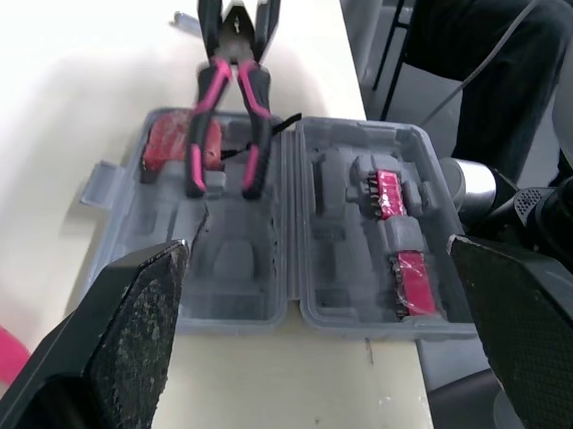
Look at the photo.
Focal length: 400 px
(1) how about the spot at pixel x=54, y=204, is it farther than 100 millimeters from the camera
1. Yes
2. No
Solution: 1.
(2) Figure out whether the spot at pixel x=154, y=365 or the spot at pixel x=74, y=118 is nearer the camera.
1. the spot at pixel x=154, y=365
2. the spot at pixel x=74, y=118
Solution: 1.
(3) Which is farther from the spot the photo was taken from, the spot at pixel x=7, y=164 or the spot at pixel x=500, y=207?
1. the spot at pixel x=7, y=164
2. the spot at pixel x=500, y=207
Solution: 2.
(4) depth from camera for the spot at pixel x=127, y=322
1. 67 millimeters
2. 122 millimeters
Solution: 1.
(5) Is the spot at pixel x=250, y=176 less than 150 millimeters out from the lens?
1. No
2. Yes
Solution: 1.
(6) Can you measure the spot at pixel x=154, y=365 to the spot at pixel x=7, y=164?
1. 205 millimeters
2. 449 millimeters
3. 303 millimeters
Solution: 3.
